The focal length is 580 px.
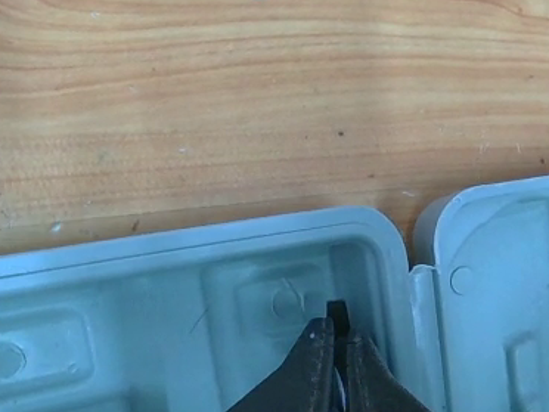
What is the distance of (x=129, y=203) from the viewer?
0.14m

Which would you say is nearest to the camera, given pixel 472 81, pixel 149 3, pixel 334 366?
pixel 334 366

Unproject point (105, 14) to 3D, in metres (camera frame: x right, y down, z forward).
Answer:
(-0.037, -0.042, 0.137)

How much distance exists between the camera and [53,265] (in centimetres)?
11.4

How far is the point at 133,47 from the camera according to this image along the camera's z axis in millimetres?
139

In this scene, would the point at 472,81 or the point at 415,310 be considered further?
the point at 472,81

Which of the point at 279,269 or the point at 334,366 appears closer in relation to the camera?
the point at 334,366

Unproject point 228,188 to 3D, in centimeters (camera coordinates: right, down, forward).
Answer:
(-1.1, -0.4, 14.5)

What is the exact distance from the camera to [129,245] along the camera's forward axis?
118mm

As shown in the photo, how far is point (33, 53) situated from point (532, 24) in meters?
0.13

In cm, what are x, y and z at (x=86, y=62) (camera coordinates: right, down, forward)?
(-4.1, -3.1, 13.7)

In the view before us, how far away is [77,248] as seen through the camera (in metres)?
0.12

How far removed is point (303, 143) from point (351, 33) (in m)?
0.03

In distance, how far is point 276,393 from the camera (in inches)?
3.76

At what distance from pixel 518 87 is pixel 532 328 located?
70 millimetres

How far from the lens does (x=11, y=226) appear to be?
0.437 ft

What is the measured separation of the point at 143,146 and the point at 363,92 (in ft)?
0.19

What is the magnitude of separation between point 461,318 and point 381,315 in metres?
0.03

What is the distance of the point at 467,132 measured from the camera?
16.2 centimetres

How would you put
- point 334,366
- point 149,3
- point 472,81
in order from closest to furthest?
point 334,366
point 149,3
point 472,81

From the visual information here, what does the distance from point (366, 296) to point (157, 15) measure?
8.1cm

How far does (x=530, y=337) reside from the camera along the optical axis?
0.492 ft
